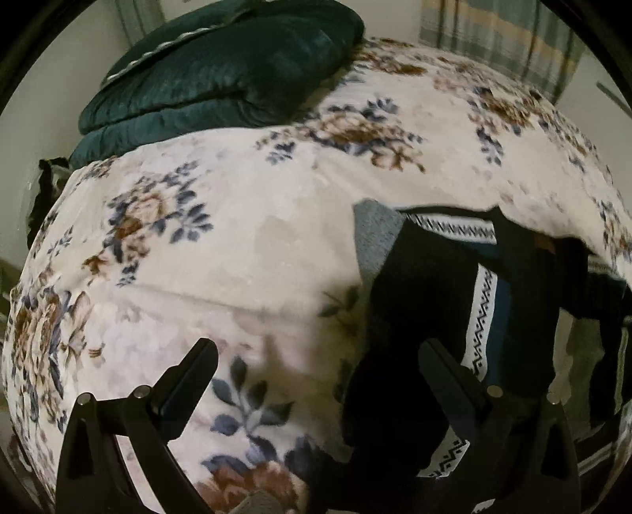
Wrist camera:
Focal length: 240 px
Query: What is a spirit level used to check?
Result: A spirit level is used to check whether a surface is perfectly horizontal or vertical.
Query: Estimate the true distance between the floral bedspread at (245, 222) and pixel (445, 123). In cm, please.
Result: 33.3 centimeters
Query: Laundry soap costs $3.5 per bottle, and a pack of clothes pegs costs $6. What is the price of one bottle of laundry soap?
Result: One bottle of laundry soap costs $3.5.
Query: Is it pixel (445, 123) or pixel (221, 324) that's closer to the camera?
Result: Pixel (221, 324)
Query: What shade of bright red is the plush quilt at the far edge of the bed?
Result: It's dark green, not red.
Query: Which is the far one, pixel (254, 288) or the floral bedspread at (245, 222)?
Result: The floral bedspread at (245, 222)
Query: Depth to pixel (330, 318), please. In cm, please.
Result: 17.8 centimeters
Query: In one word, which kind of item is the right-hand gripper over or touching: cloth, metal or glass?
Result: Cloth
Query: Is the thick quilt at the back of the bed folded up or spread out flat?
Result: The quilt is folded up.
